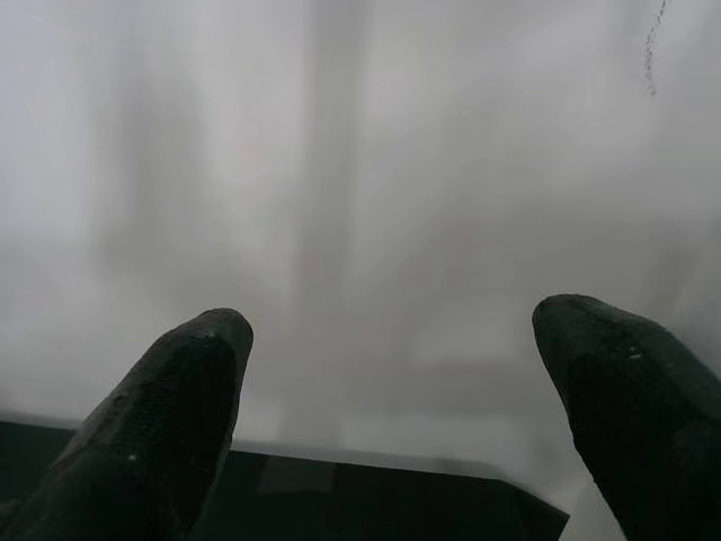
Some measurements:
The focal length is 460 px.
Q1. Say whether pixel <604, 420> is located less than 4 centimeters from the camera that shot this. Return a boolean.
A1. false

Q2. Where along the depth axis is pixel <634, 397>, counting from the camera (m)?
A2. 0.068 meters

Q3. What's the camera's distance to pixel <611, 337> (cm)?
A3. 7.3 centimeters

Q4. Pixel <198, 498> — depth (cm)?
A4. 6.9 centimeters

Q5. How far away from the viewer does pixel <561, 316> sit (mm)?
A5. 90 millimeters

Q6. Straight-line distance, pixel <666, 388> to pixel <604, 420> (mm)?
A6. 13 millimeters

